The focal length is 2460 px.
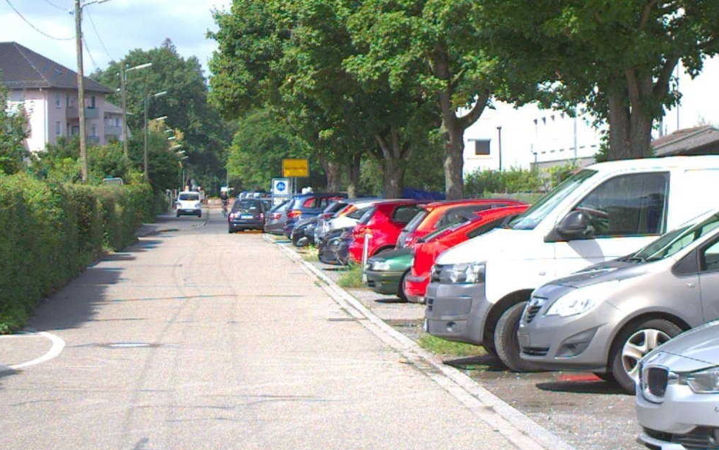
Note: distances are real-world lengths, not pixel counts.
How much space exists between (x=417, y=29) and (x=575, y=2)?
51.3ft

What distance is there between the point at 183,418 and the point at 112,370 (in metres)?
4.95

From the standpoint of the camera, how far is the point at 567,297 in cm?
1969

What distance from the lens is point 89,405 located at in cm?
1857

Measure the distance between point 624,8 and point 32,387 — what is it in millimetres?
6989

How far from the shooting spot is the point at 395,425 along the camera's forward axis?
1684 centimetres

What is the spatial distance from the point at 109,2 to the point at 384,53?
32904 mm

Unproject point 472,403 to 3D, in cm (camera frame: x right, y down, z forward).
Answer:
(86, 135, 1878)

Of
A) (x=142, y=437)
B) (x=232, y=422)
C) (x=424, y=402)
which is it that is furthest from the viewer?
(x=424, y=402)

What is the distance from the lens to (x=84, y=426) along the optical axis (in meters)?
16.6

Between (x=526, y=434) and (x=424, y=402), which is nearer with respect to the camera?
(x=526, y=434)

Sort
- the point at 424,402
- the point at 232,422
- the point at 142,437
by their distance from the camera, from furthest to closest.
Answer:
1. the point at 424,402
2. the point at 232,422
3. the point at 142,437

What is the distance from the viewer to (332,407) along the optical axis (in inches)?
723

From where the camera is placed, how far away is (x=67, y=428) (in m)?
16.5

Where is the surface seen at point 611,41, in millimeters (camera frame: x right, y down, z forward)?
(2453, -1779, 24098)

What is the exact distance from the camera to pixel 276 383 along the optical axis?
68.3 ft

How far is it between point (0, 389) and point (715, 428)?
8.99 metres

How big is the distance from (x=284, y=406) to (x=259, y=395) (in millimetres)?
1168

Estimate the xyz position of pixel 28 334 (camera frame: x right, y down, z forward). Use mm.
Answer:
(-3789, 1236, 27963)

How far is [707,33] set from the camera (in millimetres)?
23919

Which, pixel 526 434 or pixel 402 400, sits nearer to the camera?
pixel 526 434

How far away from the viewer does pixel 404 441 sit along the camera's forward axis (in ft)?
52.3
